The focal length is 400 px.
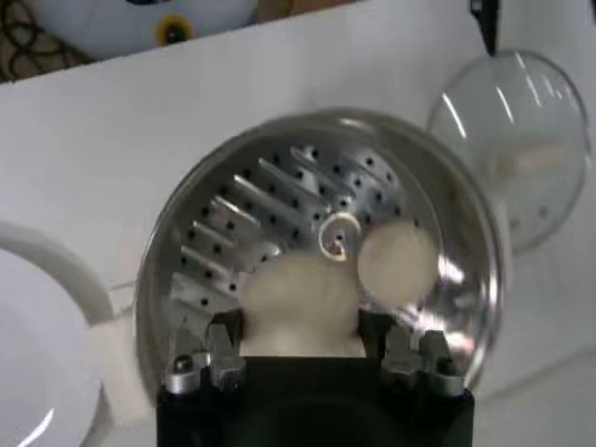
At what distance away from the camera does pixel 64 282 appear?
0.432 metres

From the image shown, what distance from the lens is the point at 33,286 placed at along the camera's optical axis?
16.03 inches

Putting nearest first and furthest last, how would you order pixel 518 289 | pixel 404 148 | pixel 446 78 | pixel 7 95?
pixel 404 148, pixel 7 95, pixel 446 78, pixel 518 289

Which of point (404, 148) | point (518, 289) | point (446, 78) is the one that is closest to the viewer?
point (404, 148)

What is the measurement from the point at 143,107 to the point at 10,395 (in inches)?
14.01

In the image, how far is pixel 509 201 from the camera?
0.581 metres

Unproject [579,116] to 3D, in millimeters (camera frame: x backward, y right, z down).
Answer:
(-599, 415, -158)

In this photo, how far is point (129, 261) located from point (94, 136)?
0.471ft

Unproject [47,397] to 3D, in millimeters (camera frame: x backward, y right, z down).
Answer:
(-439, -287, 199)

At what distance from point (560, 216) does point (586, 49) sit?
24.4cm

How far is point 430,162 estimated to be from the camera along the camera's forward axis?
0.314 metres

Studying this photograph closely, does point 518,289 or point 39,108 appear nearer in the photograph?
point 39,108

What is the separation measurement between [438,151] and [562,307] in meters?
0.500

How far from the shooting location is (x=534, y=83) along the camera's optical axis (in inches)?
22.48

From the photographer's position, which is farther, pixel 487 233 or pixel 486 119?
pixel 486 119

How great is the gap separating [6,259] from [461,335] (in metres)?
0.460

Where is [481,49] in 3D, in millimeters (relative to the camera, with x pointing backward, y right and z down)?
(-542, 246, -234)

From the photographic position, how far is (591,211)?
631mm

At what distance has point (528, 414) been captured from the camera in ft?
1.983

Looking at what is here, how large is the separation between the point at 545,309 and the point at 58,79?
73.7 cm

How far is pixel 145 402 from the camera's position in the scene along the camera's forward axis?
0.927 feet

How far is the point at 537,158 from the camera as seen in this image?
0.583m

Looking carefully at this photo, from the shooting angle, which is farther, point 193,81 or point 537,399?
point 537,399
